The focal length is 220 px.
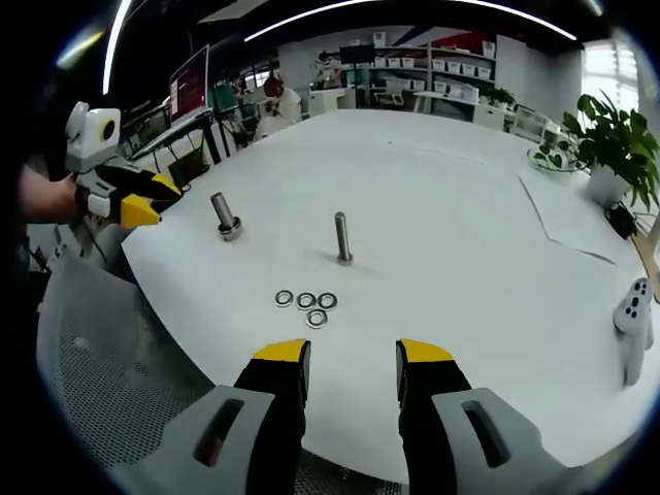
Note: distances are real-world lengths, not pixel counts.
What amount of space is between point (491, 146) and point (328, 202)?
57.5 centimetres

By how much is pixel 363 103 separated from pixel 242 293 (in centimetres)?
516.8

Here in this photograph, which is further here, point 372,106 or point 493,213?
point 372,106

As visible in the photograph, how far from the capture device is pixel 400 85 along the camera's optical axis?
3850 mm

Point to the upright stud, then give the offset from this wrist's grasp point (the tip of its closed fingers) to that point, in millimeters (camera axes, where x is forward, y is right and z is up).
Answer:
(342, 239), offset (83, -13, 61)

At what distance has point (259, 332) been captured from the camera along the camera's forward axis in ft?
0.586

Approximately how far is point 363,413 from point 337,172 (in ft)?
1.240

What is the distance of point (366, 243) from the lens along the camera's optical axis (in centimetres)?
25.1

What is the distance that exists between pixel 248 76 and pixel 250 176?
6003 millimetres

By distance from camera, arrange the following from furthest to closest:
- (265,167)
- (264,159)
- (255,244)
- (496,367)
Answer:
1. (264,159)
2. (265,167)
3. (255,244)
4. (496,367)

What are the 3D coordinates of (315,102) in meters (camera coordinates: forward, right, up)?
(3.038, -0.488, 2.383)

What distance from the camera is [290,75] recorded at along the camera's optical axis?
3836 millimetres

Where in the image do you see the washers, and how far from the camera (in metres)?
[307, 304], 0.199 metres

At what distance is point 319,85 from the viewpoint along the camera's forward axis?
369.0cm

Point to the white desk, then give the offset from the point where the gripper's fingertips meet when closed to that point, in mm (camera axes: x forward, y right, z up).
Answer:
(464,238), offset (115, 138, 64)

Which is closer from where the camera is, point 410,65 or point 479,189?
point 479,189

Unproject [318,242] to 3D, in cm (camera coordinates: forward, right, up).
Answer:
(26.0, -3.1, 0.4)

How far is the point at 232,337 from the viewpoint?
0.574 feet

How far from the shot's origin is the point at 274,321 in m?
0.187

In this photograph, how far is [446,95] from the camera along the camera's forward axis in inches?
84.59
